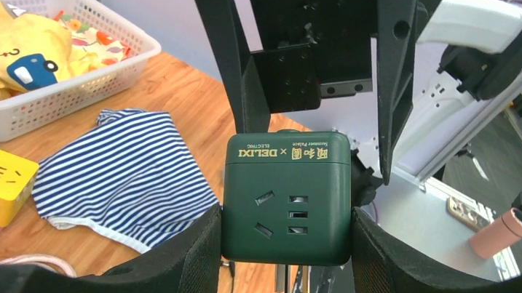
Q: Which of these two is further from the camera: the charger at (286, 183), the yellow cube at (5, 171)?
A: The yellow cube
Q: Width of the charger at (286, 183) please. In centimeters, please.
A: ~5.3 cm
Q: Any idea how far the charger at (286, 183) is from the yellow cube at (5, 171) in centimeters?
A: ~38.4 cm
